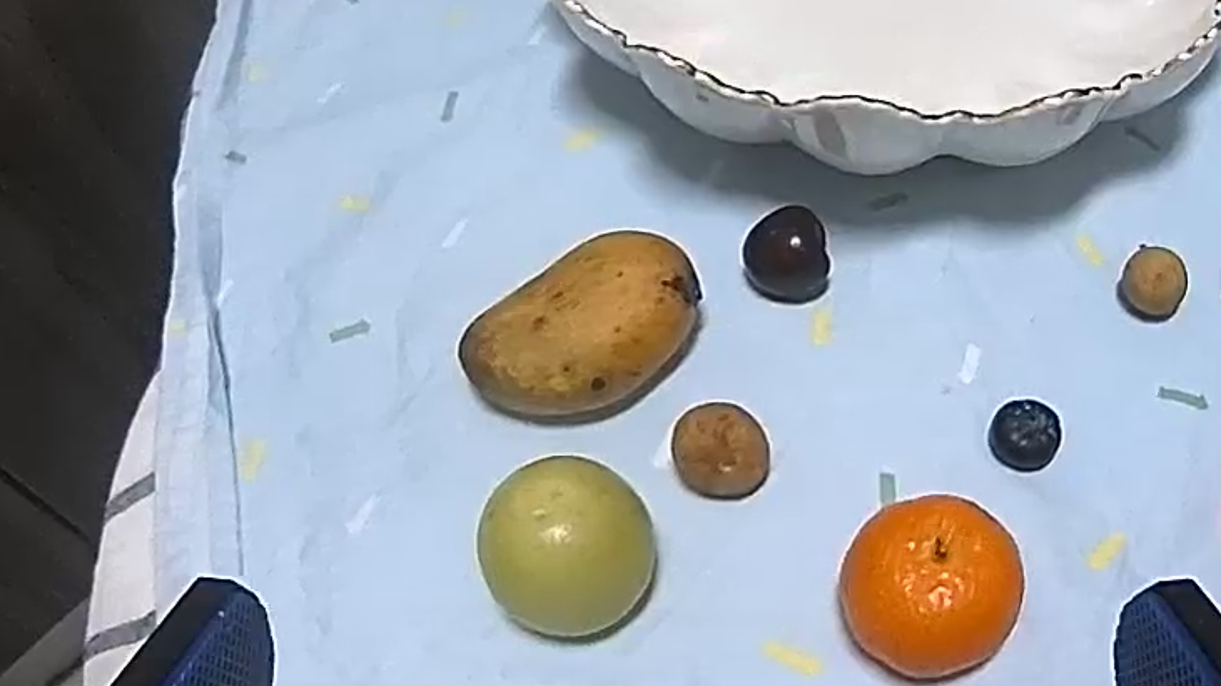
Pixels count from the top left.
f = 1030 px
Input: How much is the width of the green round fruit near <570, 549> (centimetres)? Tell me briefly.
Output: The width across the green round fruit near <570, 549> works out to 4.7 cm.
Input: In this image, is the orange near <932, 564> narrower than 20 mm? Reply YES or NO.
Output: NO
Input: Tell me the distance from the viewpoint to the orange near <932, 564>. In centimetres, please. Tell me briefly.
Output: The orange near <932, 564> lies at roughly 23.4 cm from the camera.
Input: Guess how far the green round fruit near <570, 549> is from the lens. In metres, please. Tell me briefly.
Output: The green round fruit near <570, 549> lies at roughly 0.249 m from the camera.
